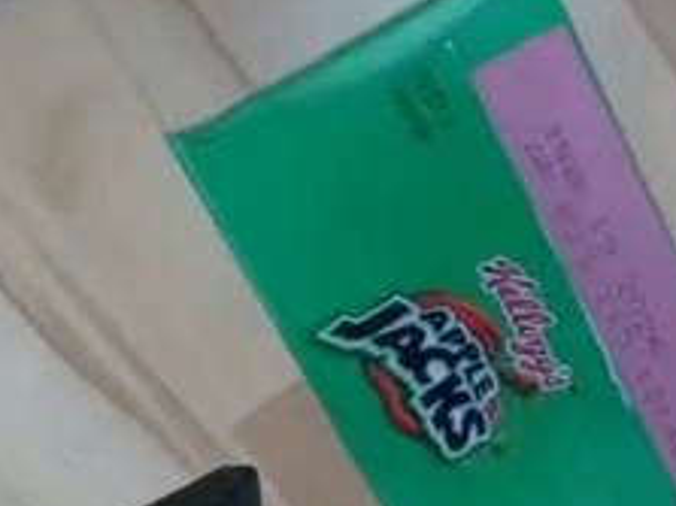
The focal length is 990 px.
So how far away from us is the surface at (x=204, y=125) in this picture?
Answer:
It's about 10.8 centimeters away.
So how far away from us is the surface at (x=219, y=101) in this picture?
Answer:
It's about 22.8 centimeters away.
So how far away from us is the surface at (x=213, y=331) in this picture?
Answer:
It's about 23.4 centimeters away.
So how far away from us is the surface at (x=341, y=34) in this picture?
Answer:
It's about 22.5 centimeters away.
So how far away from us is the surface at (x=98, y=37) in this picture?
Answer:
It's about 22.9 centimeters away.
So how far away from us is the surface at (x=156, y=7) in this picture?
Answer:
It's about 22.7 centimeters away.
